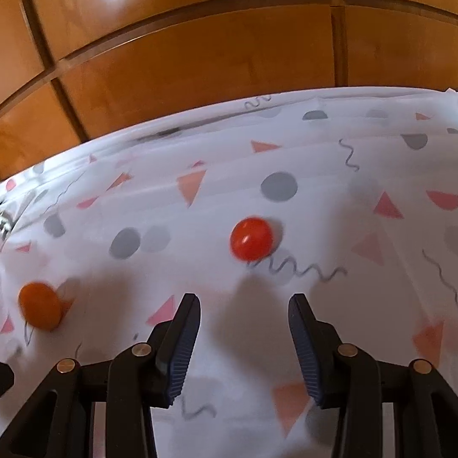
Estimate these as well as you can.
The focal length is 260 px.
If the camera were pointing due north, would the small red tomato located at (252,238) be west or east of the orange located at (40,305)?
East
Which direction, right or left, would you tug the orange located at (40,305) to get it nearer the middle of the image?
Right
